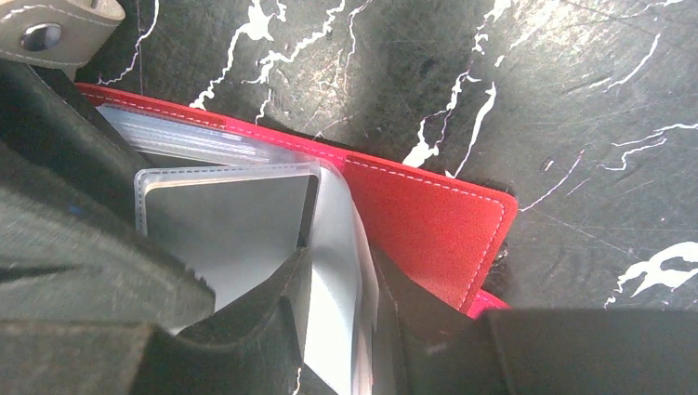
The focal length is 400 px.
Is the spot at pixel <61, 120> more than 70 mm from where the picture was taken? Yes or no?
yes
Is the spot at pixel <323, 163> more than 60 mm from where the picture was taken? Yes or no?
yes
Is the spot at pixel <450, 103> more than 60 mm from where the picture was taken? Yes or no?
yes
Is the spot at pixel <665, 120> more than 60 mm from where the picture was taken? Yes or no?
yes
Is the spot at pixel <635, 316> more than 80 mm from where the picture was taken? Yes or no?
no
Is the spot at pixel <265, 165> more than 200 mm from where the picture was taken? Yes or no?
no
